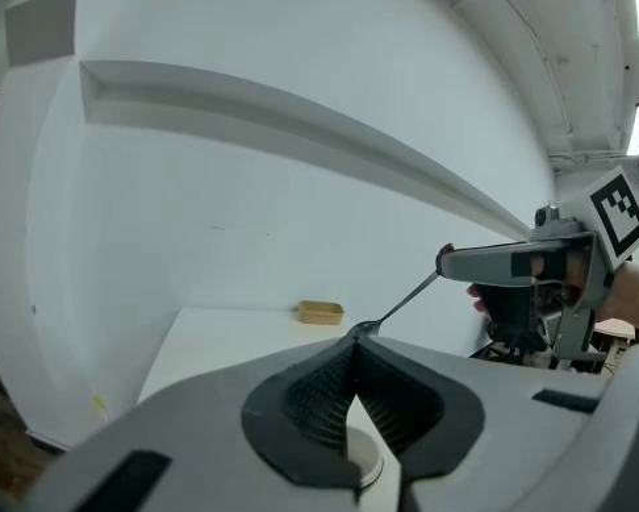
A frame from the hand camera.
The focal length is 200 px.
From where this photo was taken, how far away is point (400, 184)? 90.4 cm
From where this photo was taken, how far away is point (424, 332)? 115.3 cm
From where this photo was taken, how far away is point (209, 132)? 59.1 cm
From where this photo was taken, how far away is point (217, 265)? 68.1 cm
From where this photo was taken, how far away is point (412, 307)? 106.4 cm
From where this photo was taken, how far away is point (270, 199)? 70.9 cm
